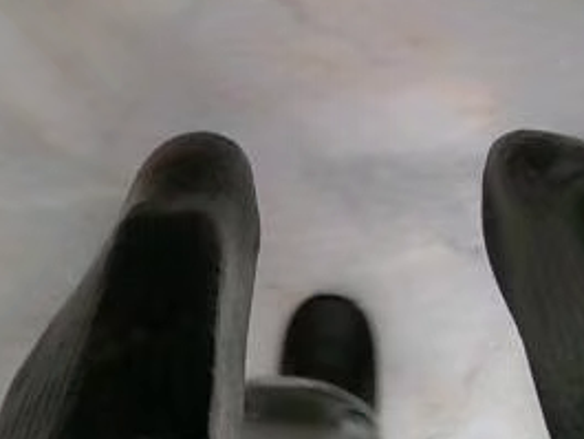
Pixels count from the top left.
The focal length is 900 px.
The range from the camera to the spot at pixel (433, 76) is 25.5in.
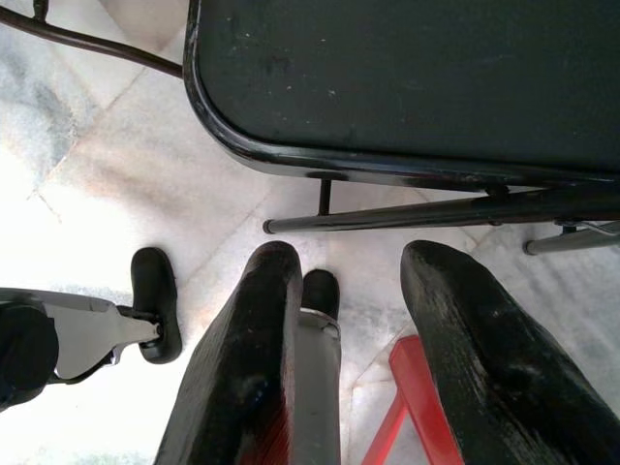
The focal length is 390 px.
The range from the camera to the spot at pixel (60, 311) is 15.1in.
